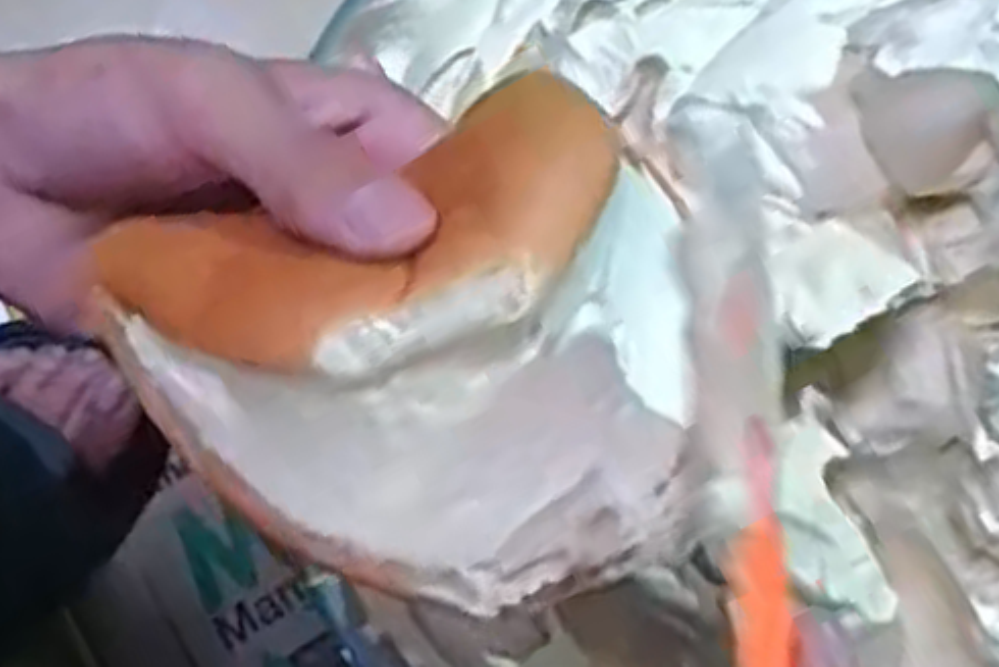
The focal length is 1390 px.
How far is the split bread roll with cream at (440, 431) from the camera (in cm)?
25.4
